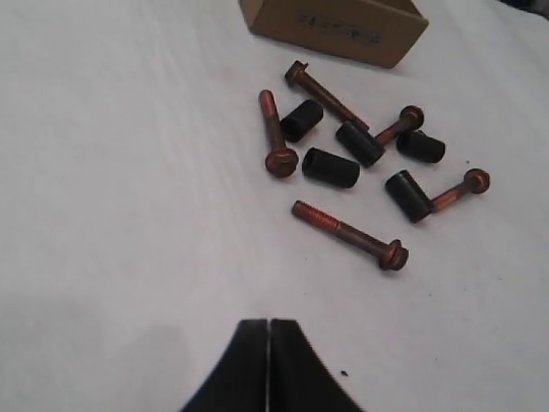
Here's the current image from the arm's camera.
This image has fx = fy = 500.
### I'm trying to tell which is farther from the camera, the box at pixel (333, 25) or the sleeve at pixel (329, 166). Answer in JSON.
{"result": "box"}

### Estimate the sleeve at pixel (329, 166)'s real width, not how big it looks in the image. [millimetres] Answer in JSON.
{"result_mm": 19}

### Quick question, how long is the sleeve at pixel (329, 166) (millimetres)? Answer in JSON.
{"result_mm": 37}

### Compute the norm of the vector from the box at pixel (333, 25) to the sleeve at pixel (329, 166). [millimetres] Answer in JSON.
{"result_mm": 140}

